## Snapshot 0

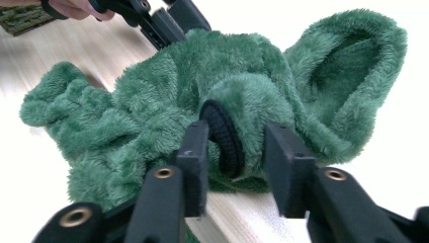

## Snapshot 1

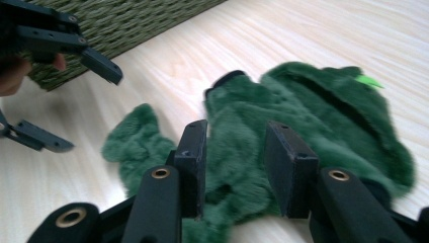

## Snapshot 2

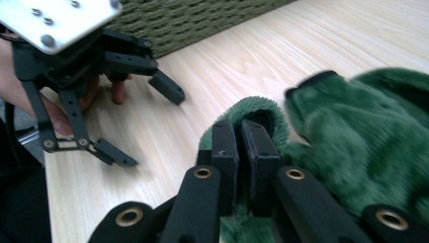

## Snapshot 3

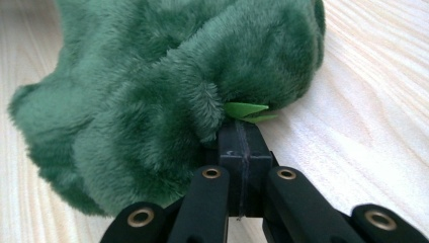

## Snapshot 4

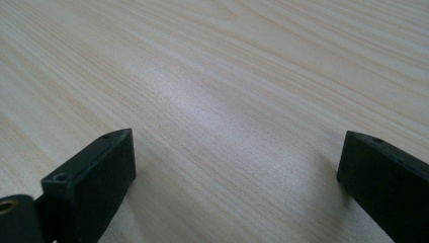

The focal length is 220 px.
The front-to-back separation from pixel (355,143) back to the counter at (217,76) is 4.7 centimetres.
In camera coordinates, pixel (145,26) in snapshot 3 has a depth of 9.8 centimetres.
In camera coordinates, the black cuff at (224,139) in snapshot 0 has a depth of 9.7 centimetres.
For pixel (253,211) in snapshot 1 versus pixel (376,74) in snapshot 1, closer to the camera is pixel (253,211) in snapshot 1.
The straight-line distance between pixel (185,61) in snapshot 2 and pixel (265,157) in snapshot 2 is 24.0 centimetres.
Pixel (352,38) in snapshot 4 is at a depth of 13.8 centimetres.
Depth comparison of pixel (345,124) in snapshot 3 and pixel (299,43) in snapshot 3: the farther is pixel (345,124) in snapshot 3.
